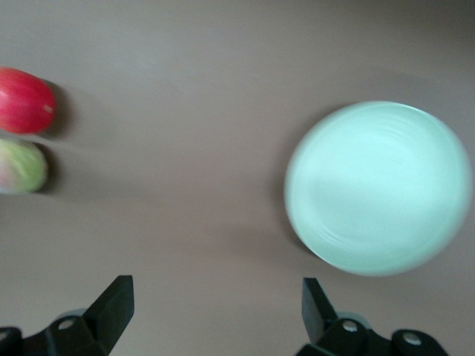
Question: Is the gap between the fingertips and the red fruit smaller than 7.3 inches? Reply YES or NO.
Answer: NO

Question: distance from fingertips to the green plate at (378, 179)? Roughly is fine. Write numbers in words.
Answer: twelve inches

